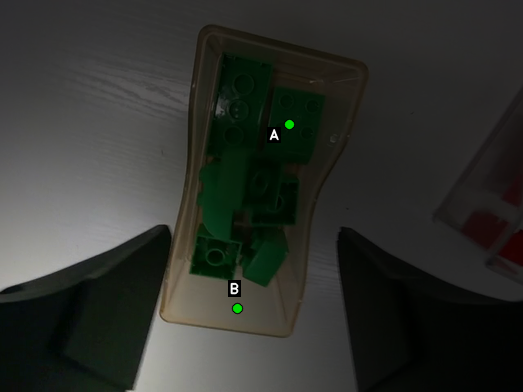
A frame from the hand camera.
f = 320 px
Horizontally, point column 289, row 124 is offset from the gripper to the right.
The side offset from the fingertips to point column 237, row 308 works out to 1.0 centimetres to the left.
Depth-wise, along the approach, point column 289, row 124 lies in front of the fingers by 7.6 centimetres.
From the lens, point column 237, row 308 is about 20.8 centimetres away.
